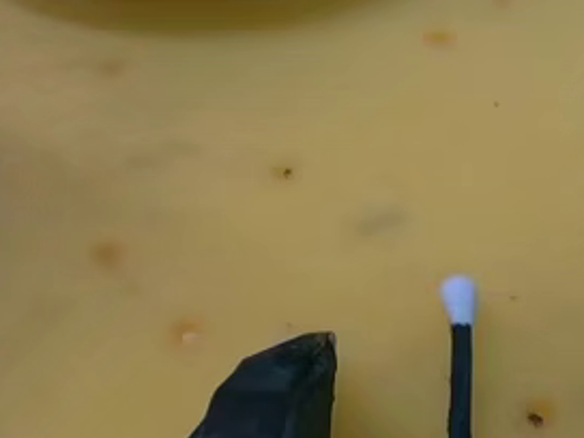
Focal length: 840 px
The z-distance from the camera to pixel (436, 187) is 131 millimetres.
The range from the camera to pixel (479, 301) is 115 millimetres.
Comparing how far pixel (256, 140) and pixel (84, 316) are from the camera, the farther is pixel (256, 140).
